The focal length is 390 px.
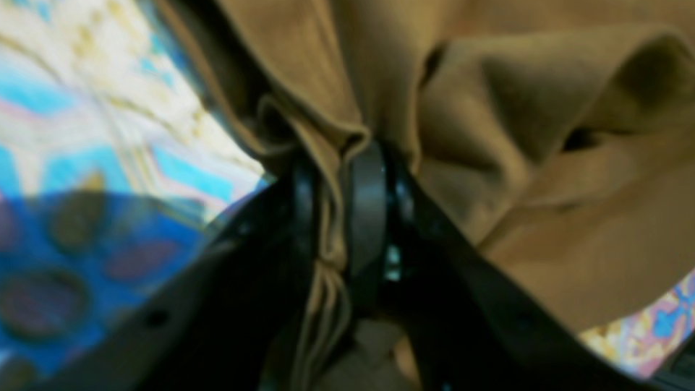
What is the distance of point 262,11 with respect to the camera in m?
0.097

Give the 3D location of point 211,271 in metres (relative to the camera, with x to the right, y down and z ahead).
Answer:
(-0.025, 0.014, 0.073)

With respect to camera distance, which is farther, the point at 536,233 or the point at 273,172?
the point at 536,233

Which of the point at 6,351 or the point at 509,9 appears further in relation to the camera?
the point at 509,9

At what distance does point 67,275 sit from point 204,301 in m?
0.051

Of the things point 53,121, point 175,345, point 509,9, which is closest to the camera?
point 175,345

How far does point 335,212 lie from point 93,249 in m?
0.059

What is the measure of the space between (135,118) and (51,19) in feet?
0.089

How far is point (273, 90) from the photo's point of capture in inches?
3.92

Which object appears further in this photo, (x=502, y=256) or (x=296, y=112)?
(x=502, y=256)

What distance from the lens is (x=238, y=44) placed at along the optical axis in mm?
97

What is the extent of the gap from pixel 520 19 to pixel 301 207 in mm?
110

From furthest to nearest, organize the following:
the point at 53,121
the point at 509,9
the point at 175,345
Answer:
the point at 509,9
the point at 53,121
the point at 175,345

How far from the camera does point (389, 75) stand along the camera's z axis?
109mm

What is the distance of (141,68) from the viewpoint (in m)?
0.096

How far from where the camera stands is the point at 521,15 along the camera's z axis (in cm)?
14.0

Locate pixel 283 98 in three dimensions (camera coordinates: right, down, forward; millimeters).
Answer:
(-16, -24, 99)

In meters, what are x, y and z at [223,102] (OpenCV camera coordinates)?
(-0.031, -0.023, 0.098)

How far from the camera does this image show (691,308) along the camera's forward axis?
20.2 cm

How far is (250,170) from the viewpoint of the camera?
0.103 meters

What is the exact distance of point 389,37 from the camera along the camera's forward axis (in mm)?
107

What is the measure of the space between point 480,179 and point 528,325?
6.7 cm

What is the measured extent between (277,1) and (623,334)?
195mm
